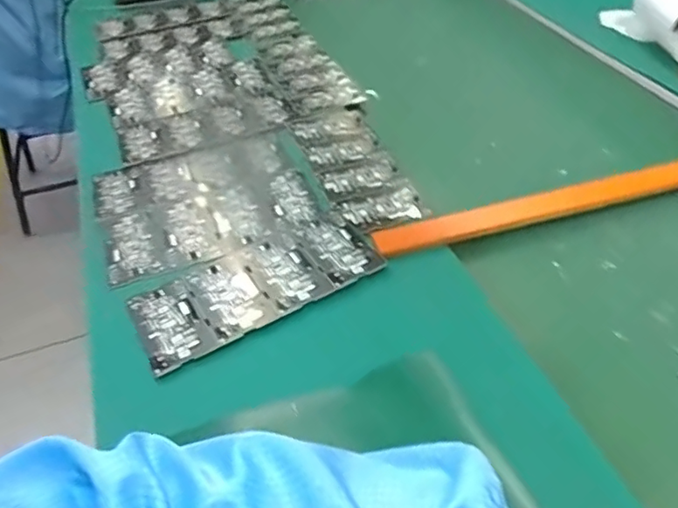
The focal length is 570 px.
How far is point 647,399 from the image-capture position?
1.466ft

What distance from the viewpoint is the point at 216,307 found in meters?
0.515

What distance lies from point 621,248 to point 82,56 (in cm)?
129.6

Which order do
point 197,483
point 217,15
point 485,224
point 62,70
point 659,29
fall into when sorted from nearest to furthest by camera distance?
point 197,483, point 485,224, point 659,29, point 217,15, point 62,70

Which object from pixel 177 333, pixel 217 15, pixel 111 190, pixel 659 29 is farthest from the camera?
pixel 217 15

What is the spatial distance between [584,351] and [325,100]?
0.468 metres

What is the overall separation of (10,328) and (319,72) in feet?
3.962

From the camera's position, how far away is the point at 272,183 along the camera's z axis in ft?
2.090

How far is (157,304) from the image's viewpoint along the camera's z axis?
52.3 cm

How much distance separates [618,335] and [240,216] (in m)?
0.382

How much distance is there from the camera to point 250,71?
2.782 ft

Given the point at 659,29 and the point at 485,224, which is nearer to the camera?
the point at 485,224

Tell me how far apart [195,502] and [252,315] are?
21.2cm

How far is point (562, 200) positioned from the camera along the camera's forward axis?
589mm

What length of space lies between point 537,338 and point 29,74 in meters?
1.497

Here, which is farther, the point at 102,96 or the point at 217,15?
the point at 217,15

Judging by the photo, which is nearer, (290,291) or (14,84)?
(290,291)

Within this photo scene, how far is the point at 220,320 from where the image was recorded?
0.503 meters

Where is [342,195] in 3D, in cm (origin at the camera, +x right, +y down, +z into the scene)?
(0.4, -6.4, 61.9)

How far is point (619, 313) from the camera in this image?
50.3cm

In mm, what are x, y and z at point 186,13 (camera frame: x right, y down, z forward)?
(-296, -468, 1104)

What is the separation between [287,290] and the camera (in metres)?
0.521

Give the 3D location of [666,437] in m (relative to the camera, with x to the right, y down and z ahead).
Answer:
(0.246, 0.138, 0.427)
